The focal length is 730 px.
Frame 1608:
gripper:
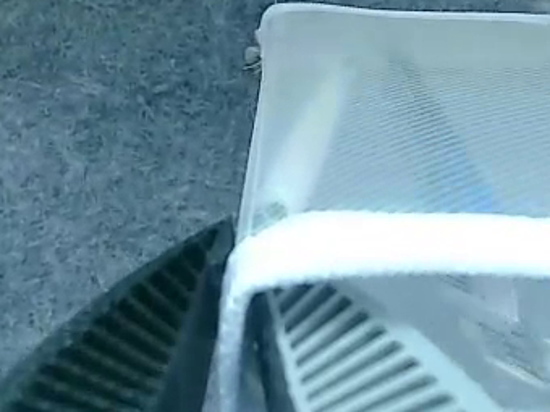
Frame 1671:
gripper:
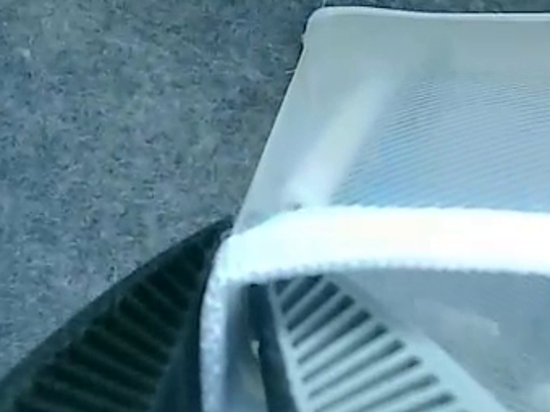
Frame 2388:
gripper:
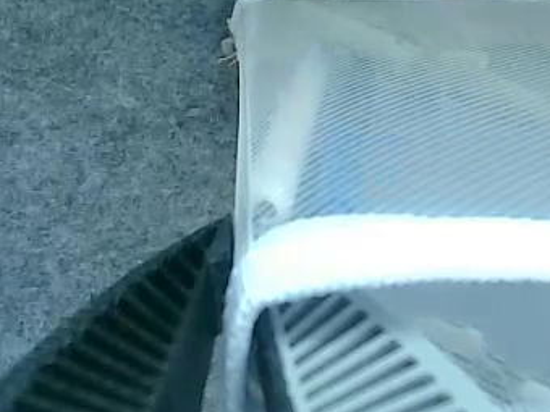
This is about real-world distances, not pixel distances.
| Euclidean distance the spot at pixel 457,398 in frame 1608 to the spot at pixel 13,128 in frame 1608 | 24cm |
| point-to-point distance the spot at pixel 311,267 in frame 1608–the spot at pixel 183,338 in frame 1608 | 2cm |
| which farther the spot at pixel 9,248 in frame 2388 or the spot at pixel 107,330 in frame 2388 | the spot at pixel 9,248 in frame 2388 |
